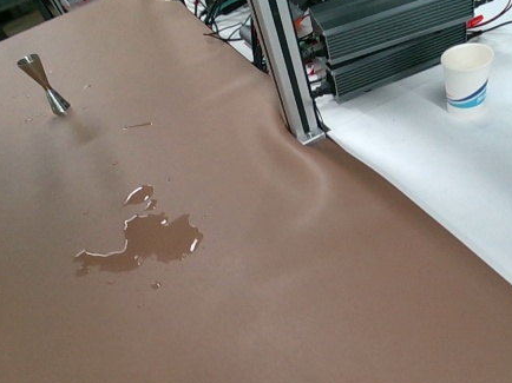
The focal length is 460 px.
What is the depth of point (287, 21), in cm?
57.9
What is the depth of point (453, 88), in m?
0.641
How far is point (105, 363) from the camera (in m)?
0.513
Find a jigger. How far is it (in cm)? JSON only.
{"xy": [31, 64], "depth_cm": 90.0}
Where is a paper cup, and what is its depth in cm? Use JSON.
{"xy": [466, 63], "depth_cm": 62.9}
